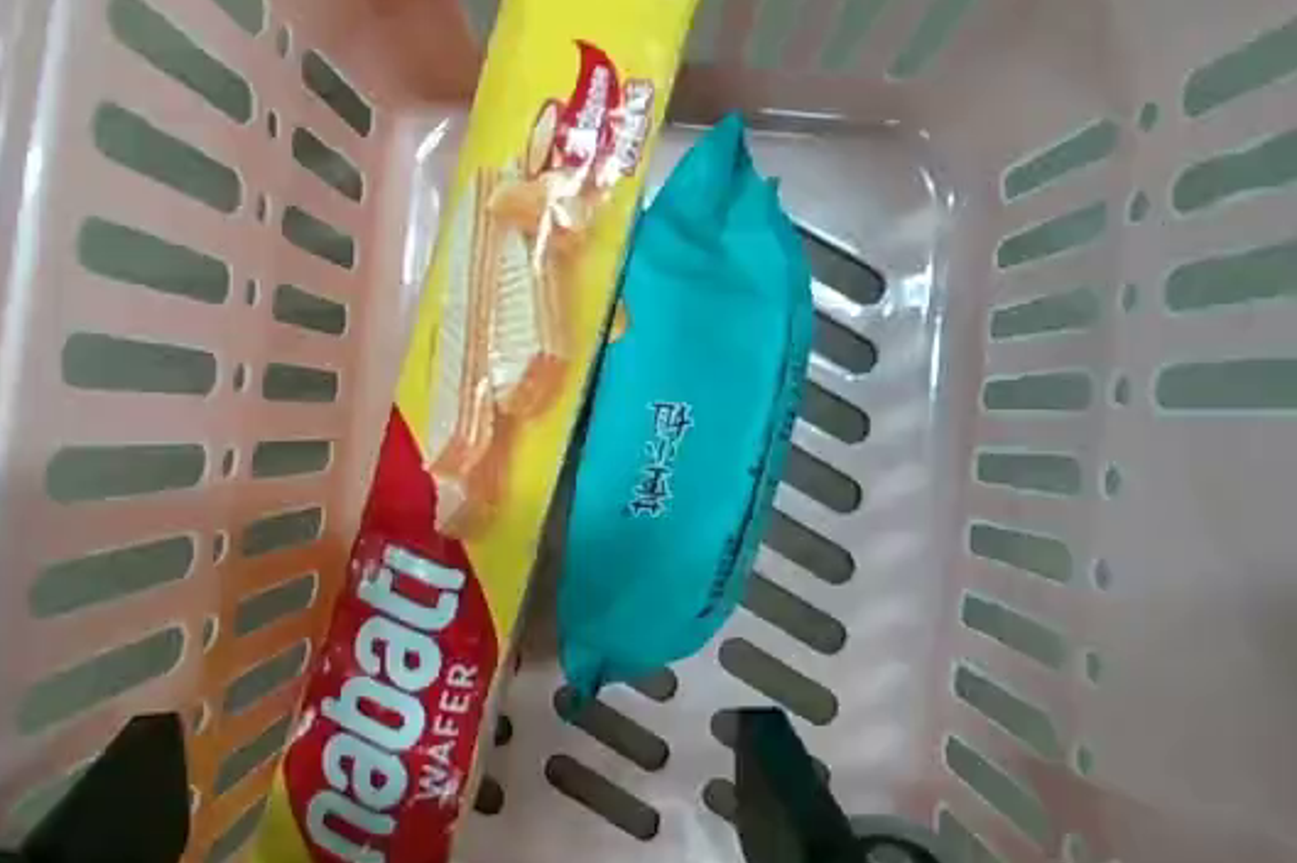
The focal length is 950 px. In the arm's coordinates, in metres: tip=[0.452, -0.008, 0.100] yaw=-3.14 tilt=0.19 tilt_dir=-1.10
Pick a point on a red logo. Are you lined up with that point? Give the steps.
Red logo: pixel (391, 714)
Where the gripper would land: (470, 715)
Offset right in the image ≈ -0.013 m
Offset up in the image ≈ 0.000 m
Image right, in the arm's axes = (cos(yaw), sin(yaw)) = (cos(-3.14), sin(-3.14)) = (-1.000, -0.002)
Image up, in the arm's axes = (-sin(yaw), cos(yaw)) = (0.002, -1.000)
Move = offset right × image right + offset up × image up = -0.013 × (-1.000, -0.002) + 0.000 × (0.002, -1.000) = (0.013, 0.000) m
Target = tip + move = (0.452, -0.008) + (0.013, 0.000) = (0.465, -0.008) m
Distance to move = √(0.013² + 0.000²) = 0.013 m
Lined up (within 0.02 m)? 0.013 < 0.02, so yes
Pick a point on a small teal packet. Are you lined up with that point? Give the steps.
Small teal packet: pixel (687, 442)
Where the gripper would land: (470, 715)
Offset right in the image ≈ 0.040 m
Offset up in the image ≈ 0.045 m
Image right, in the arm's axes = (cos(yaw), sin(yaw)) = (cos(-3.14), sin(-3.14)) = (-1.000, -0.002)
Image up, in the arm's axes = (-sin(yaw), cos(yaw)) = (0.002, -1.000)
Move = offset right × image right + offset up × image up = 0.040 × (-1.000, -0.002) + 0.045 × (0.002, -1.000) = (-0.040, -0.045) m
Target = tip + move = (0.452, -0.008) + (-0.040, -0.045) = (0.412, -0.053) m
Distance to move = √((-0.040)² + (-0.045)²) = 0.060 m
Lined up (within 0.02 m)? 0.060 ≥ 0.02, so no
